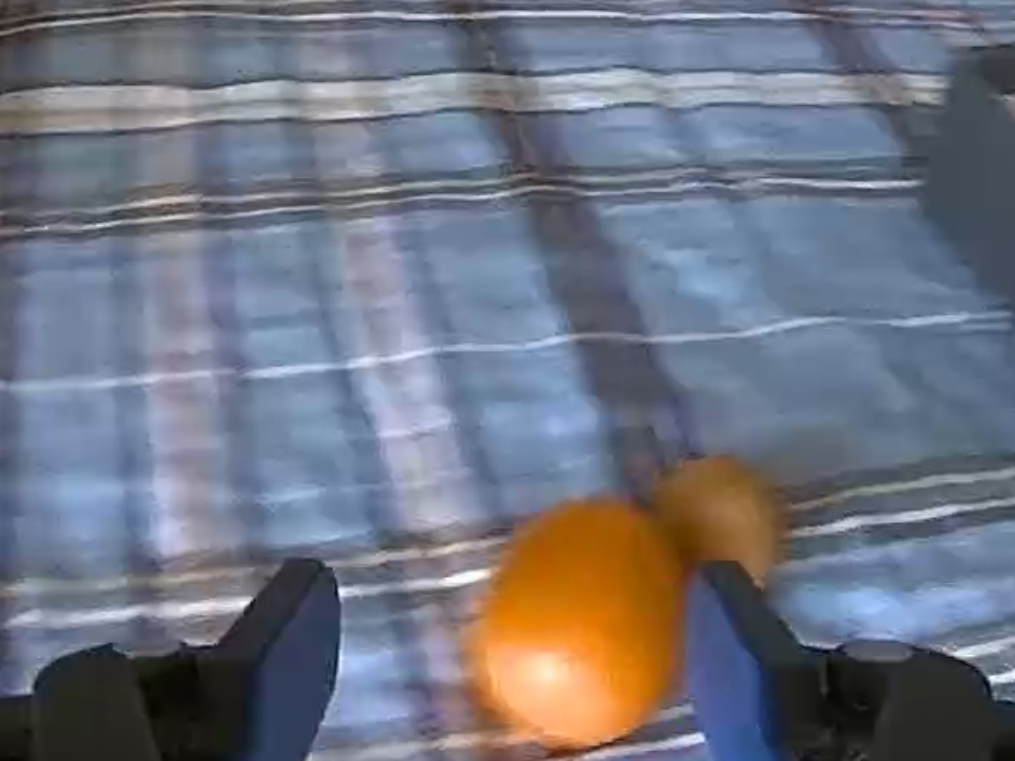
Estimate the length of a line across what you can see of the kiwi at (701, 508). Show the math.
True span ≈ 2.3 cm
Edges: (651, 495), (785, 530)
Span in pixels = sqrt((785 - 651)^2 + (530 - 495)^2) = 138 px
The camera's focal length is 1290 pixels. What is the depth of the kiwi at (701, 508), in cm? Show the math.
Depth = focal length * true span / span in pixels = 1290 * 2.3 / 138 = 21.5 cm
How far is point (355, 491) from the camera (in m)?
0.223
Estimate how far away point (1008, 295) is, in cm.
27.2
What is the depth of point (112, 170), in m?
0.285
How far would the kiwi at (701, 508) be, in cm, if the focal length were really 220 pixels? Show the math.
Depth = focal length * true span / span in pixels = 220 * 2.3 / 138 = 3.7 cm
